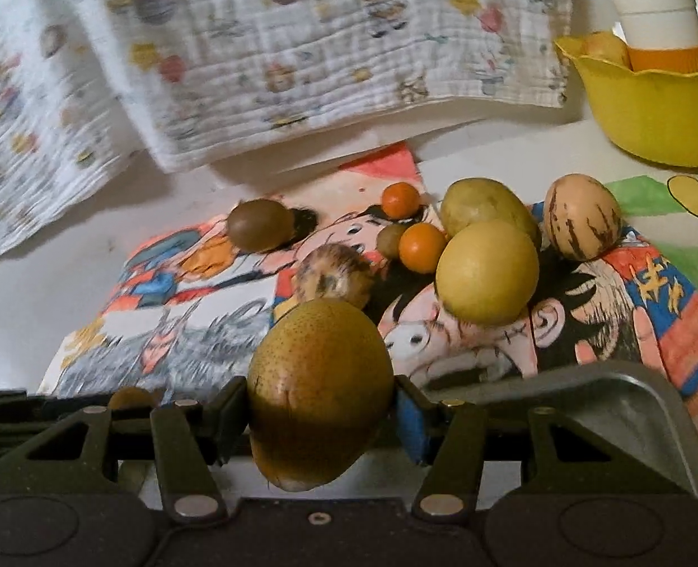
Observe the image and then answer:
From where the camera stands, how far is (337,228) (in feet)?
1.27

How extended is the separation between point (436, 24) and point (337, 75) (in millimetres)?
108

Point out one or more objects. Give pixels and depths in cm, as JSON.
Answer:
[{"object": "grey metal tray", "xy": [651, 402], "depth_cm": 14.2}, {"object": "brown kiwi", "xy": [259, 224], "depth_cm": 37.3}, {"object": "striped egg-shaped fruit", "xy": [581, 215], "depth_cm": 21.7}, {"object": "wavy-rimmed yellow plastic bowl", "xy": [662, 122], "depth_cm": 24.1}, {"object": "smooth lemon", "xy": [488, 273], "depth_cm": 20.8}, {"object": "big speckled pear", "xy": [320, 391], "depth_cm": 11.6}]

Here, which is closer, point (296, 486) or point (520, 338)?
point (296, 486)

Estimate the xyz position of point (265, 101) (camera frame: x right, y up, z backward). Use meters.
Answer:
(-0.079, 0.177, -0.374)

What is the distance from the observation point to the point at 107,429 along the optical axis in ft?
0.24

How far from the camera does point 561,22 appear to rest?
1.038 feet

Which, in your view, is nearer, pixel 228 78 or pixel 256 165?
pixel 228 78

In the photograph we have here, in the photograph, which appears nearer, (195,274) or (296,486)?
(296,486)

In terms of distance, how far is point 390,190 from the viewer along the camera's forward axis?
35.2 centimetres

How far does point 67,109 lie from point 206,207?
0.695 ft

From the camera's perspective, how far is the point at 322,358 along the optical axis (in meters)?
0.12

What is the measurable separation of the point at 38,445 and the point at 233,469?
0.16m

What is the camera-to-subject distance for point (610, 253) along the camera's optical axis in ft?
0.76

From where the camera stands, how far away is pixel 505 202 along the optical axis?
0.803 feet

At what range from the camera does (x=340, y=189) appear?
440 millimetres

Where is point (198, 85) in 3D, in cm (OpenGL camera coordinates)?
(-13.8, 18.7, -34.5)

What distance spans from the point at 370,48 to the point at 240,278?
24.9cm
